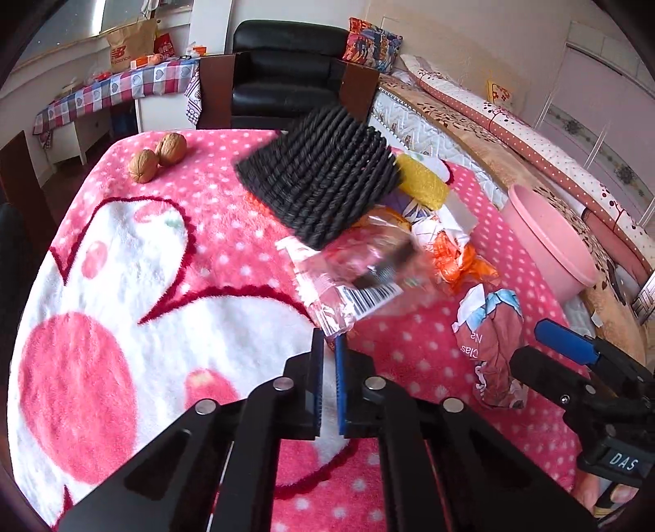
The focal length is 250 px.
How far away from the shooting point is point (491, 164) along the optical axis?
20.29 inches

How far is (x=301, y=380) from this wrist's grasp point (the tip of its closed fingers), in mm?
50

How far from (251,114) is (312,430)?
4.356ft

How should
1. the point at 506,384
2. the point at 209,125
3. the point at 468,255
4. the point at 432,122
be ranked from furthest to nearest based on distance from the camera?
1. the point at 209,125
2. the point at 432,122
3. the point at 468,255
4. the point at 506,384

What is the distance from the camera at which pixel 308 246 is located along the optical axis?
0.448 ft

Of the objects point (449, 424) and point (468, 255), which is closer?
point (449, 424)

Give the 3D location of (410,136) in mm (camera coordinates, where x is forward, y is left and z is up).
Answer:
(867, -325, 531)

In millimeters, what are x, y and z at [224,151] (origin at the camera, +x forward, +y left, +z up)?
(232, 111, 126)

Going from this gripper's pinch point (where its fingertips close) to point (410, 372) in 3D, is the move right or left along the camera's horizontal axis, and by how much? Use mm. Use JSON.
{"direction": "right", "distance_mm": 48}

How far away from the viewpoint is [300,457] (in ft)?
0.30

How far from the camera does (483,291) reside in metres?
0.14

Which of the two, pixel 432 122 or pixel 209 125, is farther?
pixel 209 125

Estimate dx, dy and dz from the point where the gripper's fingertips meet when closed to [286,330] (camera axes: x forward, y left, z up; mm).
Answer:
(4, 23, 1)

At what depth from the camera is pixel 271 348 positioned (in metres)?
0.13

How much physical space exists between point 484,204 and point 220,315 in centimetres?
33.0

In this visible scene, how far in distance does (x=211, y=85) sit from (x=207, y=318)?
1279 millimetres

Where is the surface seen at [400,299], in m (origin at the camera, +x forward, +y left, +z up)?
(0.128, -0.038, -0.016)

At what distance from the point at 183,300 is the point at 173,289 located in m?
0.01

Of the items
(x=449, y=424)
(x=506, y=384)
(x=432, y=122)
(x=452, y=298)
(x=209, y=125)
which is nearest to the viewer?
(x=449, y=424)

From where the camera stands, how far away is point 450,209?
0.14 m

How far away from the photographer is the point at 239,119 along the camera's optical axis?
1.05 metres

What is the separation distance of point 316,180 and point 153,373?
141 millimetres

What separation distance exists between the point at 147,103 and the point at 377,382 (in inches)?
61.58

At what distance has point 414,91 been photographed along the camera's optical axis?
978mm

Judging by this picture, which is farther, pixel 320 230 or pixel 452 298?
pixel 452 298

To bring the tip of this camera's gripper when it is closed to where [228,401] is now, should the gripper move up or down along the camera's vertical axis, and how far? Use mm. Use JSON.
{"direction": "down", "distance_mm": 29}

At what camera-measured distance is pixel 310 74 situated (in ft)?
3.97
